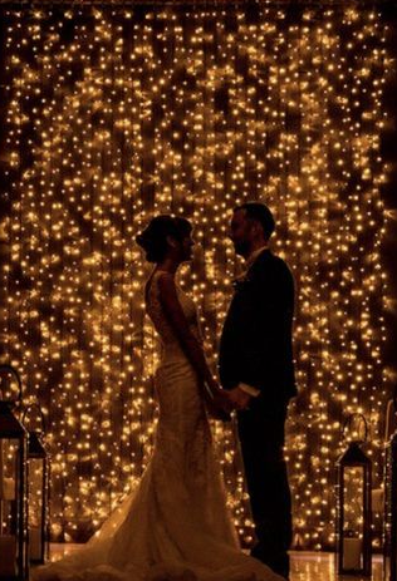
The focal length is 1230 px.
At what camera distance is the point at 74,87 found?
8.42m

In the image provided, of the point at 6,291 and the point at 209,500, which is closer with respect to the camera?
the point at 209,500

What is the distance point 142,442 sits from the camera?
26.4 ft

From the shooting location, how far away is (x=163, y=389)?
5185mm

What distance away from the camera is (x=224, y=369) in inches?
198

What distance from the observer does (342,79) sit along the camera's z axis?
834cm

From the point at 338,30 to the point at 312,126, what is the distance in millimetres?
679

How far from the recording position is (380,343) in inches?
320

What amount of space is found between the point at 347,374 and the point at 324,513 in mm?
925

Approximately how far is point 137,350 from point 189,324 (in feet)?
9.91

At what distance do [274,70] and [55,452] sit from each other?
9.64 feet

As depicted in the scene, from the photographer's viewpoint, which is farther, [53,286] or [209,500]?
[53,286]

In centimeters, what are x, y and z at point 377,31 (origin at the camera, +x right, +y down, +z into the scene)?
(120, -173, 836)

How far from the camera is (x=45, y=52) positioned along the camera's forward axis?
8435 mm

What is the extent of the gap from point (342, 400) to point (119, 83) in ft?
8.55

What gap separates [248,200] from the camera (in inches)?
323

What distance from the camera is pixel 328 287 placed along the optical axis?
8.16 m

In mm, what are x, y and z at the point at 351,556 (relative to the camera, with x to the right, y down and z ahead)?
(708, 1235, 5648)

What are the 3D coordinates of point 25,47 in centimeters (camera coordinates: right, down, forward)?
(-117, -164, 842)

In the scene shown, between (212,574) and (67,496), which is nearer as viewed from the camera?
(212,574)

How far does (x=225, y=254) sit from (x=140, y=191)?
0.72 m
